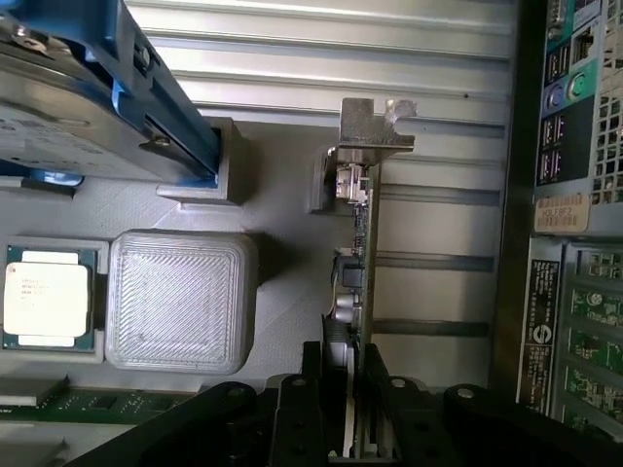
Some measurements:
What depth would a depth sensor at the camera report for the surface at (529, 221)? No need to be exact. Say it as you would aloud.
=> two hundred eight millimetres
How far is it from the raised grey block at (180, 302) over to the CPU chip at (44, 297)? No need to be exact. Say it as you would aloud.
=> one hundred sixty-eight millimetres
Relative to the camera, is the raised grey block at (180, 302) farther off than the grey fixture at (282, 209)?
=> no
From where this photo was taken, how far away is the surface at (550, 179)? No need to be exact. Say it as you would aloud.
=> one hundred ninety-five millimetres
